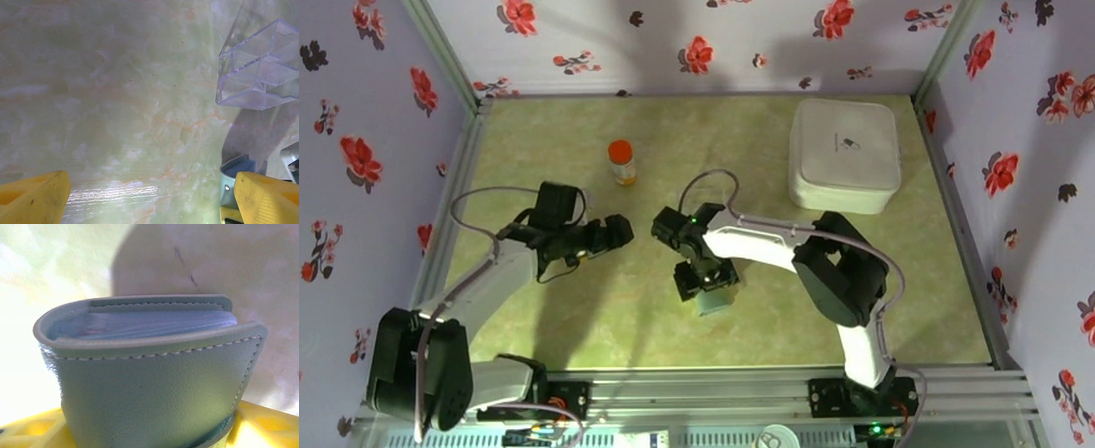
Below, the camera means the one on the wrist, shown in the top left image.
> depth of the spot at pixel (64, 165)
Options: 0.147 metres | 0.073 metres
0.147 metres
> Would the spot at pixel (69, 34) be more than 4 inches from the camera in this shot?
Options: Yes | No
Yes
